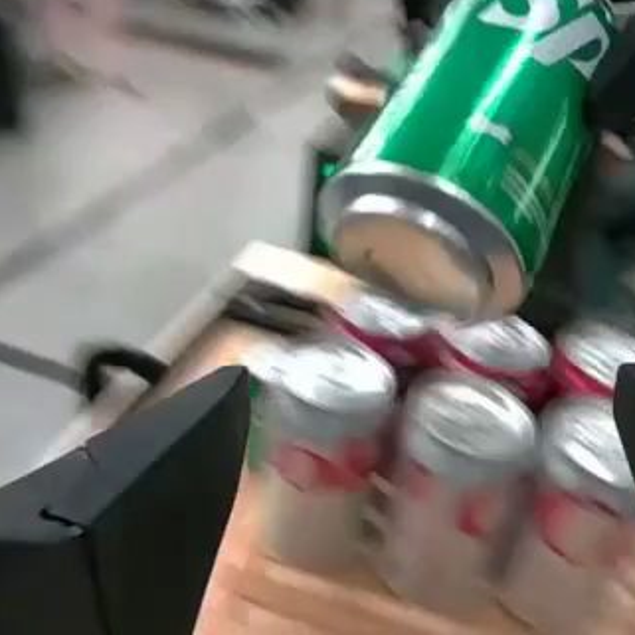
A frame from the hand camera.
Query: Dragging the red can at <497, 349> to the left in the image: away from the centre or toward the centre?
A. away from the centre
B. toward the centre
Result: B.
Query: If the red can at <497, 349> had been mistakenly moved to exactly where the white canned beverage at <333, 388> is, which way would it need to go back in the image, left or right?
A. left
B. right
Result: B.
